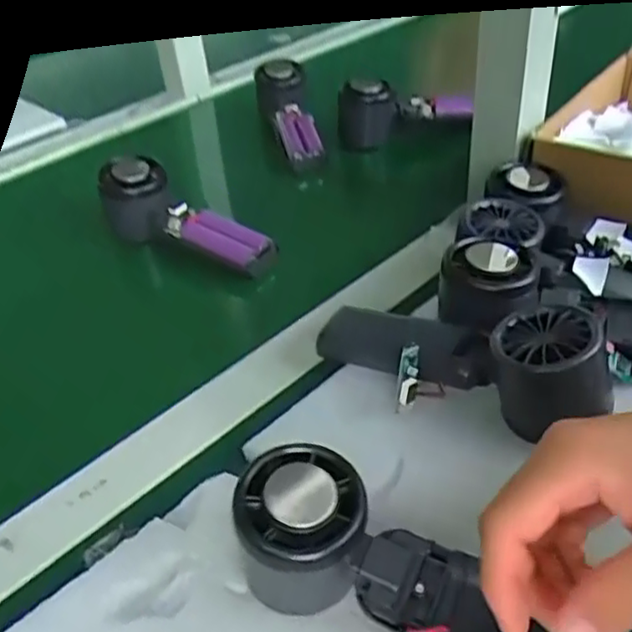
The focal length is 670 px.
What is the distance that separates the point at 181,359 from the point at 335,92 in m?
0.297

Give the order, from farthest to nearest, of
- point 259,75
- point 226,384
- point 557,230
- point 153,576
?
point 259,75 > point 557,230 > point 226,384 > point 153,576

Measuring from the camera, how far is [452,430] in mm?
364

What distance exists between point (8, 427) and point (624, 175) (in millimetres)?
553

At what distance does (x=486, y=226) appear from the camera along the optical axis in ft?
1.412

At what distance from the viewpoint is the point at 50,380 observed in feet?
1.971

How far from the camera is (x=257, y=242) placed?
51.5cm

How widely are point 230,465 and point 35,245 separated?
1.013 ft

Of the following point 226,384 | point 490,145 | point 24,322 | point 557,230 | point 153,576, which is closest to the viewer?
point 153,576

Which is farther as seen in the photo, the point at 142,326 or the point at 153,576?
the point at 142,326

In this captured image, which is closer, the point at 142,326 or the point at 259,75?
the point at 142,326

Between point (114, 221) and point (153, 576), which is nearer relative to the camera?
point (153, 576)

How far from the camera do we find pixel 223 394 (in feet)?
1.384

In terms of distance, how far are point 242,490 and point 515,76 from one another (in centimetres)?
35.1

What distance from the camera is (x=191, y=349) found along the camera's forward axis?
566 mm

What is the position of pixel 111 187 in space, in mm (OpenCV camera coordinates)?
(-165, -104, 542)

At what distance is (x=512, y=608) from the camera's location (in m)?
0.236

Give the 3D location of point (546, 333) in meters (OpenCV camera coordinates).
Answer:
(0.114, 0.009, 0.332)

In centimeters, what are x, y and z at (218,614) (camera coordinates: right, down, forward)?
(-4.3, 13.2, 29.6)

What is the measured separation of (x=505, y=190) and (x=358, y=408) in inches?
7.82

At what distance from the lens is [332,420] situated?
377mm

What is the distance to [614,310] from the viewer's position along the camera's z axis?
398 millimetres

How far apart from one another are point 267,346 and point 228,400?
0.160 ft
